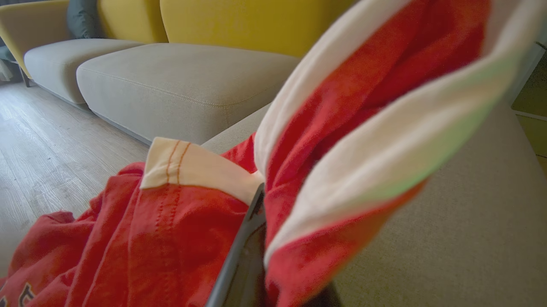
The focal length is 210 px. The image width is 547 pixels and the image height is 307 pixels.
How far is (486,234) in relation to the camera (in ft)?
0.612

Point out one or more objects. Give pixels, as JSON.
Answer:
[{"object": "grey fabric seat", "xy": [453, 230]}]

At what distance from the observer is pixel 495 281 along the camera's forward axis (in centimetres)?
15.3

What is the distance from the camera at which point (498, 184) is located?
234 millimetres

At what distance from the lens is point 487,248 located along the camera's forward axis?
6.95 inches
